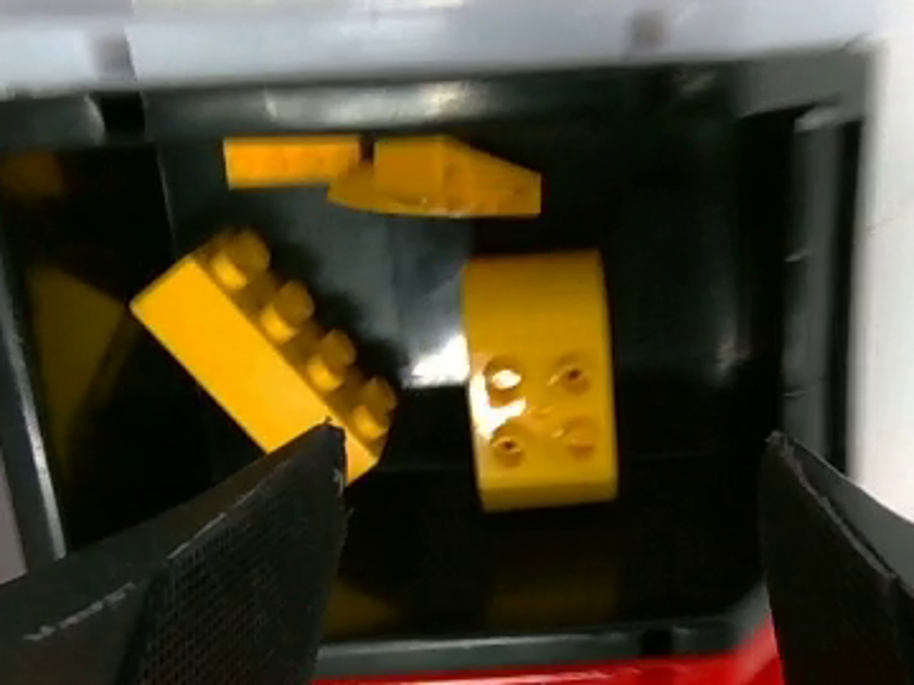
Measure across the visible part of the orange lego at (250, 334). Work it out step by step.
True size ~ 6.3 cm
Opposite edges: (183, 262), (372, 464)
Apparent size = sqrt((372 - 183)**2 + (464 - 262)**2) = 277 px
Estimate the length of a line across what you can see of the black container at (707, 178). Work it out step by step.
True size ~ 11.7 cm
Opposite edges: (394, 85), (425, 671)
Apparent size = sqrt((425 - 394)**2 + (671 - 85)**2) = 587 px
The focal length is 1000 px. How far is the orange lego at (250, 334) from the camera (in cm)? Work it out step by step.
Distance from the camera = focal length * true size / apparent size = 1000 * 6.3 / 277 = 22.7 cm
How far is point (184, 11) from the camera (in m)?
0.23
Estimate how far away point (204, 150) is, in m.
0.24
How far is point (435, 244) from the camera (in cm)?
25.5
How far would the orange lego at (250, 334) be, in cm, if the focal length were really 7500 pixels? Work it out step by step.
Distance from the camera = focal length * true size / apparent size = 7500 * 6.3 / 277 = 170.6 cm
